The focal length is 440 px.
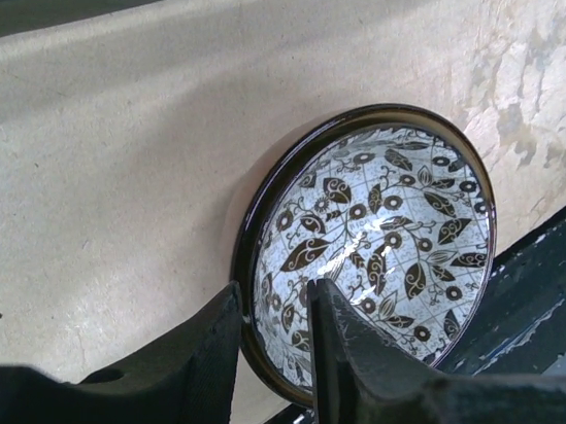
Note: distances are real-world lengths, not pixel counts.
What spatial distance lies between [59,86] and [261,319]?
0.120m

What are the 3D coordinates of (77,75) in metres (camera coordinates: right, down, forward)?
(-0.081, -0.054, 0.178)

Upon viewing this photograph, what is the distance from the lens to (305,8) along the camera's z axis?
0.693 ft

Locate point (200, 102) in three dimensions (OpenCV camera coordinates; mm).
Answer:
(-37, -49, 200)

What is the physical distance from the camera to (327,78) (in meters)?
0.223

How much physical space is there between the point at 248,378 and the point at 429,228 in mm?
124

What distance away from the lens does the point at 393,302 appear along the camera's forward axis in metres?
0.224

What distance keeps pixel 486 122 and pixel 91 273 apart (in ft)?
0.791

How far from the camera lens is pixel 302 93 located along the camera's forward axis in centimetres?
21.9

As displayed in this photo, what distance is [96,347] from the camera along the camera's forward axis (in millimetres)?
202

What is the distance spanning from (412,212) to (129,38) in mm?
149

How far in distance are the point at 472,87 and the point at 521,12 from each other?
0.197 feet

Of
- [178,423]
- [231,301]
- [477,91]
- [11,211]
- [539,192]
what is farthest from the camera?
[539,192]

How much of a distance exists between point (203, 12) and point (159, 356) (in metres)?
0.157

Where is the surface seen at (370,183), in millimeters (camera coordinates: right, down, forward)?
(42, -14, 212)

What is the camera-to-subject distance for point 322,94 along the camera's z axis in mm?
224

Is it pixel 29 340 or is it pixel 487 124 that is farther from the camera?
pixel 487 124

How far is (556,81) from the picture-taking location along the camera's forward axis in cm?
29.4

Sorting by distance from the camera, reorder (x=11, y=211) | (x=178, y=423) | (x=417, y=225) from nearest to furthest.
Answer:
(x=178, y=423) → (x=11, y=211) → (x=417, y=225)

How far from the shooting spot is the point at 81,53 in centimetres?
17.7

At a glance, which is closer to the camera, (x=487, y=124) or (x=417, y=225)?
(x=417, y=225)

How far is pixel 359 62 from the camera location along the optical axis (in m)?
0.229
